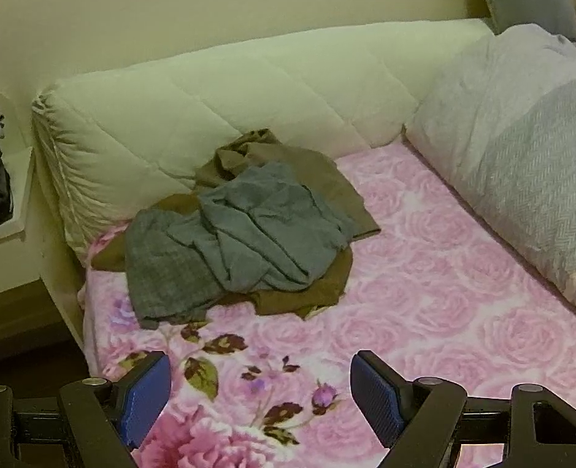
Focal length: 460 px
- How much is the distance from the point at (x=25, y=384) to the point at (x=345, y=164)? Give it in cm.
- about 112.5cm
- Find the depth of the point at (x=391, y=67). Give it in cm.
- about 104.1cm
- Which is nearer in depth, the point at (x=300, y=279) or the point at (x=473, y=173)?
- the point at (x=300, y=279)
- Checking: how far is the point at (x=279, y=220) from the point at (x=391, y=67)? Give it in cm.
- about 51.5cm
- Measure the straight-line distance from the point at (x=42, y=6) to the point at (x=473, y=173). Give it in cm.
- about 97.2cm
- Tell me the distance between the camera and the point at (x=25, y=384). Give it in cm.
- about 118.8cm
